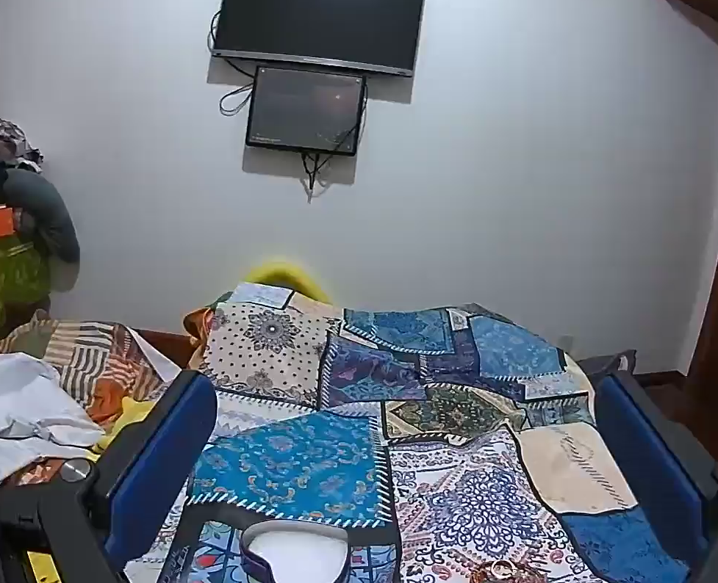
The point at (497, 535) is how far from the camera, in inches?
14 inches
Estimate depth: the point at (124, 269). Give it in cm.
163 centimetres
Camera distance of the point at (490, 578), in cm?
31 centimetres
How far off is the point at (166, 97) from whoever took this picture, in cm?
146 centimetres
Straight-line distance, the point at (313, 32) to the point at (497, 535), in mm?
1545 millimetres
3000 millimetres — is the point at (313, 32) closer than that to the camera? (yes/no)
yes
